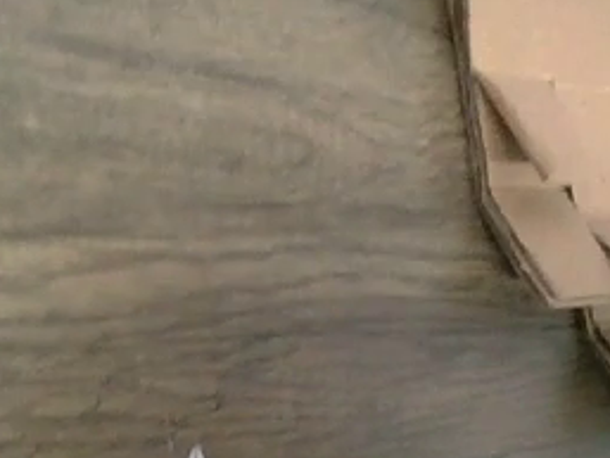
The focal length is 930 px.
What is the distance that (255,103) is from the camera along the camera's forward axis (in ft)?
1.183

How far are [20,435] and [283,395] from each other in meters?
0.100

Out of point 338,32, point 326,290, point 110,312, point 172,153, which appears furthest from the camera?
point 338,32

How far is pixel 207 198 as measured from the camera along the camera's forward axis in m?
0.337

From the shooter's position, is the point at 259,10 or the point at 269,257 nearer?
the point at 269,257

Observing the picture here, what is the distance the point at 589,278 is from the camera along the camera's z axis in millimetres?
412

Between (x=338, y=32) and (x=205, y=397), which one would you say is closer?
(x=205, y=397)

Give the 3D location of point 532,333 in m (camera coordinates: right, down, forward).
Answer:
(0.103, 0.048, 0.424)

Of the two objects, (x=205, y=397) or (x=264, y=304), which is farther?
(x=264, y=304)

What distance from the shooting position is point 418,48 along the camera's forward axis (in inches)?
16.65

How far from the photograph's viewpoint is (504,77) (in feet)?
1.403

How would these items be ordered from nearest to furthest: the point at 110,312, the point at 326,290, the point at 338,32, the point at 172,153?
1. the point at 110,312
2. the point at 172,153
3. the point at 326,290
4. the point at 338,32

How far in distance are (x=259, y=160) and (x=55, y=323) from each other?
0.105m

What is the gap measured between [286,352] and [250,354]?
15 millimetres

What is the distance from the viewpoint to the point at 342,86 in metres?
0.390

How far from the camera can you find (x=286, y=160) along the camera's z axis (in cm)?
36.4

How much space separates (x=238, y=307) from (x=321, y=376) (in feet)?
0.141

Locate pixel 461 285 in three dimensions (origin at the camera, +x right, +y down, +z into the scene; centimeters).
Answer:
(6.7, 2.5, 40.5)

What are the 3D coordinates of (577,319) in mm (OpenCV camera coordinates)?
(129, 43, 445)

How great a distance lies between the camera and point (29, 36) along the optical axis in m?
0.312

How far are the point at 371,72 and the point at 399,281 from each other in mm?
88

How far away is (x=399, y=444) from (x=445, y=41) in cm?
18.4

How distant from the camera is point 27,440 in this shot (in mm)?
276
